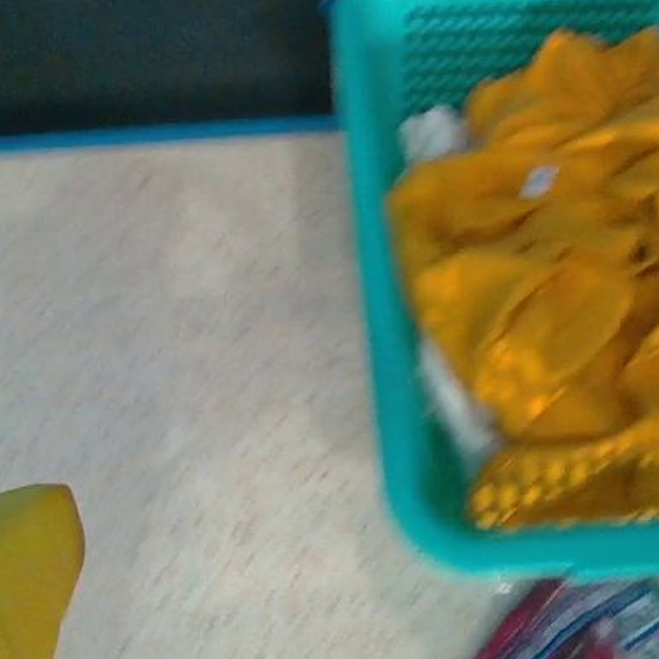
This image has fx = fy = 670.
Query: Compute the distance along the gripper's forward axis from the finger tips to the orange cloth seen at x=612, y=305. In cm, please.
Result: 21.1 cm.
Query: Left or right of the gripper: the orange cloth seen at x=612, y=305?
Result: That's right.
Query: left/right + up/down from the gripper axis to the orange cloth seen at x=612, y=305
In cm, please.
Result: Move the gripper 11.3 cm to the right and 8.4 cm down.
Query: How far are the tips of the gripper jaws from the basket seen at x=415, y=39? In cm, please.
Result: I estimate 38.7 cm.
